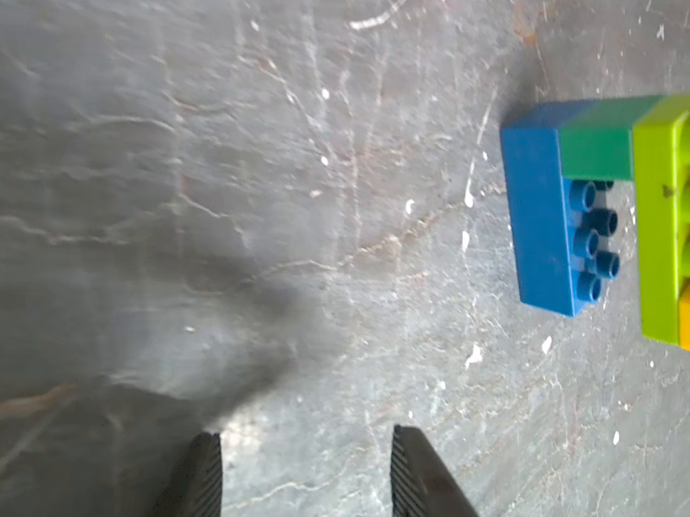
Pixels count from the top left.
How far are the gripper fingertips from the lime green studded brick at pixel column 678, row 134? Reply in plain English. Distance from the fingertips to the lime green studded brick at pixel column 678, row 134: 4.7 in.
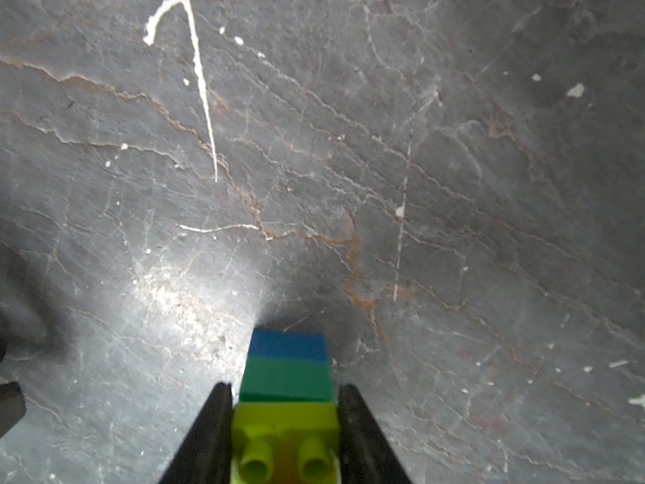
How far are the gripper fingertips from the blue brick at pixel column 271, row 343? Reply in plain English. Distance from the fingertips to the blue brick at pixel column 271, row 343: 1.2 in.
